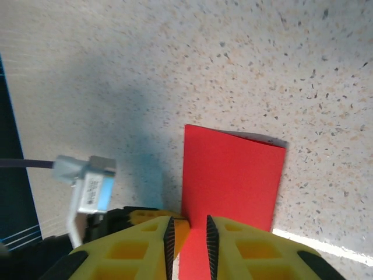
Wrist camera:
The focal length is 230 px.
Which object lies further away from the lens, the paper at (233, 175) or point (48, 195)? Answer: point (48, 195)
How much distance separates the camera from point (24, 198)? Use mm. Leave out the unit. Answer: 628
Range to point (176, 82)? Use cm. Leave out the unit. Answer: 22.0
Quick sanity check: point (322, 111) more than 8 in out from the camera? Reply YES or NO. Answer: NO
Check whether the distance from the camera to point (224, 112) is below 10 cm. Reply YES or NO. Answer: NO
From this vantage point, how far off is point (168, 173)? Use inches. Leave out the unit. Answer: 10.0
